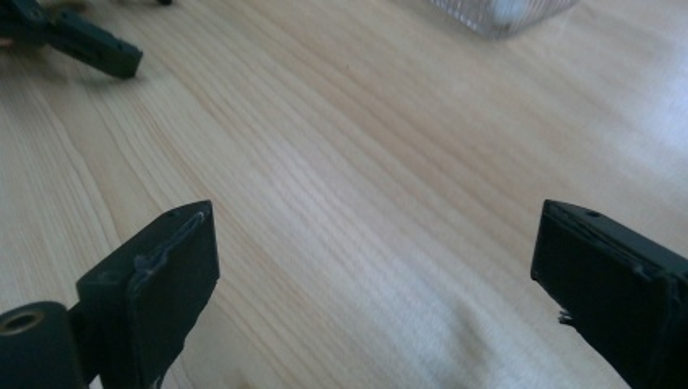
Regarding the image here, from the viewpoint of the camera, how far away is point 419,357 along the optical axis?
0.125m

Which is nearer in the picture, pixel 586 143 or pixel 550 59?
pixel 586 143

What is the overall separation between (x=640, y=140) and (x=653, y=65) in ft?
0.200

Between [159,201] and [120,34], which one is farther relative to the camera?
[120,34]

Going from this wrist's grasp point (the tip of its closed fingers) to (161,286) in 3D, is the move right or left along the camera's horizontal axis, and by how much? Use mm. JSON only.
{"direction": "left", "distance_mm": 43}

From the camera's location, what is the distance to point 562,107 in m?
0.184

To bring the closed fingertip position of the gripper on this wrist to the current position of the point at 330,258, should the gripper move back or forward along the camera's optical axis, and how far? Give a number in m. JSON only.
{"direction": "forward", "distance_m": 0.034}

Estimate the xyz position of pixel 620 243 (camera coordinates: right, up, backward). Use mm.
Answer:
(55, -10, -69)

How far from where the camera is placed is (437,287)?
5.42 inches

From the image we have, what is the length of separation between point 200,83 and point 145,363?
7.28 inches

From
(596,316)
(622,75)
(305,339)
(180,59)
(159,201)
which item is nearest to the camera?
(596,316)

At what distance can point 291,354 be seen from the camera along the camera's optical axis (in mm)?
128

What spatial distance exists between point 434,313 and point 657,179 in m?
0.123

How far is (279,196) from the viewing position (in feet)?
0.537

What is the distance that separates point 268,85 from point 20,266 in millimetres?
146

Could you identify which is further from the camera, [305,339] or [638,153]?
[638,153]

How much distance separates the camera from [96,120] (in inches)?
7.79

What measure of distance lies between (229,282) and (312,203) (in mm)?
49

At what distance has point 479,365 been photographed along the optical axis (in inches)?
4.83

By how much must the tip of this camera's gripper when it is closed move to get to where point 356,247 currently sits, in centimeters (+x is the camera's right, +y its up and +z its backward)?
(-0.3, -1.6, -3.6)

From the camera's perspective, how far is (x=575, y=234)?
0.251 feet

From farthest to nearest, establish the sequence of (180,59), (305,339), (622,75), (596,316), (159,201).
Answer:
1. (180,59)
2. (622,75)
3. (159,201)
4. (305,339)
5. (596,316)

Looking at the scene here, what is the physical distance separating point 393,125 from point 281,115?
0.061 meters

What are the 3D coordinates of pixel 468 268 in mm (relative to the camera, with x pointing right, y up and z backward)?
(50, -30, -141)

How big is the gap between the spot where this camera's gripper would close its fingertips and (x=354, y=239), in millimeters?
40

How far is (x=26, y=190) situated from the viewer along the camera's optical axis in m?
0.174

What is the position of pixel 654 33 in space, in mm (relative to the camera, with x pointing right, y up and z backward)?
(188, 97, -212)
